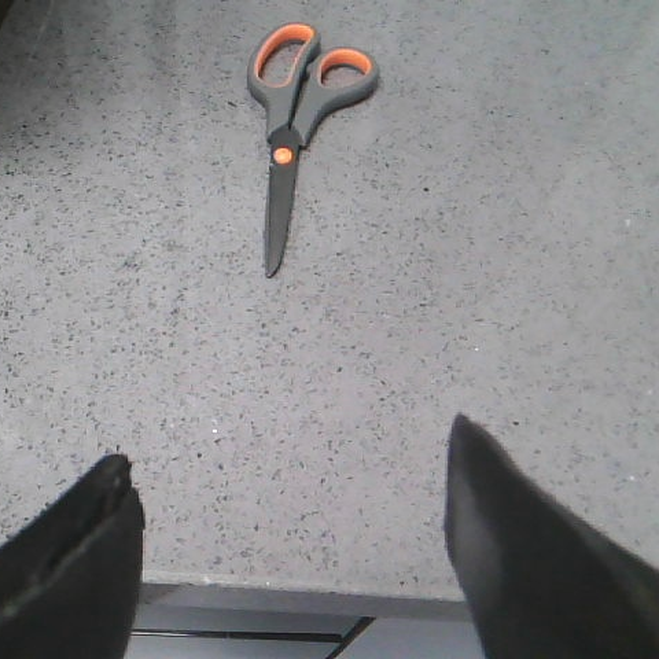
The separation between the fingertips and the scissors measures 32.3 cm.
